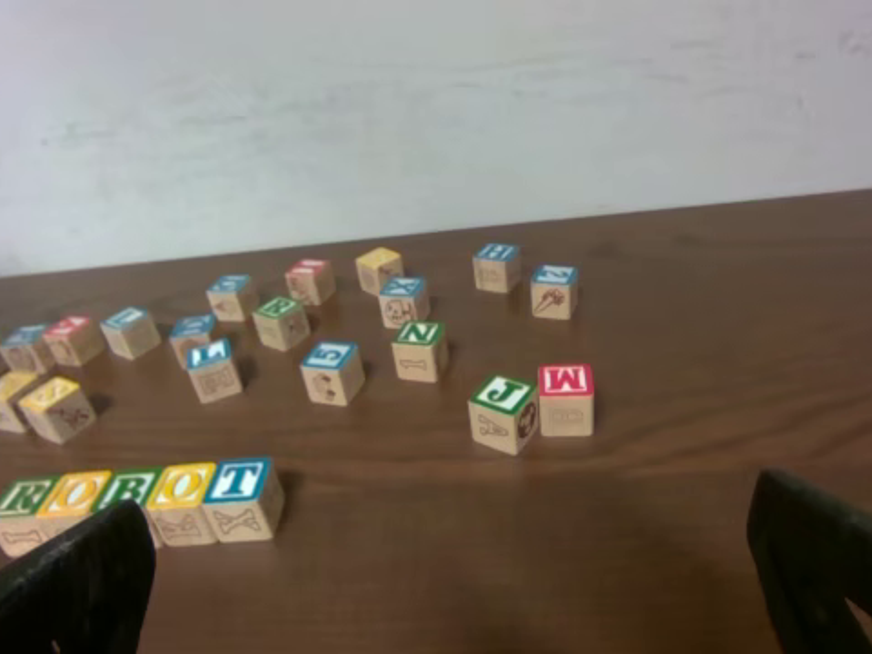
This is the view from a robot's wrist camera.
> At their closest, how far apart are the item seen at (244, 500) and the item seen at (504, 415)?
~110 mm
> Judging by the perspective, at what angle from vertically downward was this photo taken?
~58°
